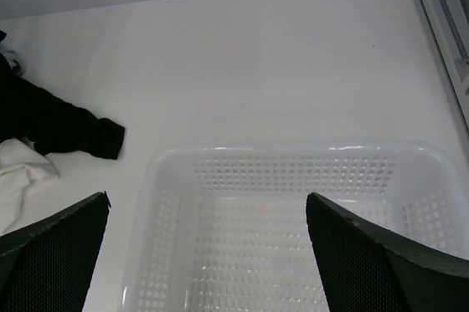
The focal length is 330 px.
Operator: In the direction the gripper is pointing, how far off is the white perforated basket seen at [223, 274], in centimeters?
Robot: 7.6 cm
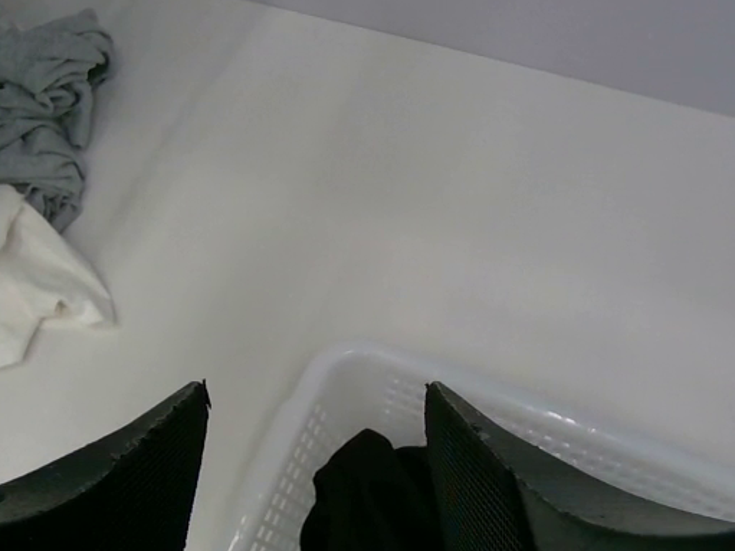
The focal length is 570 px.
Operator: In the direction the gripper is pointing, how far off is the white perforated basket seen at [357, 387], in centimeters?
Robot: 13.0 cm
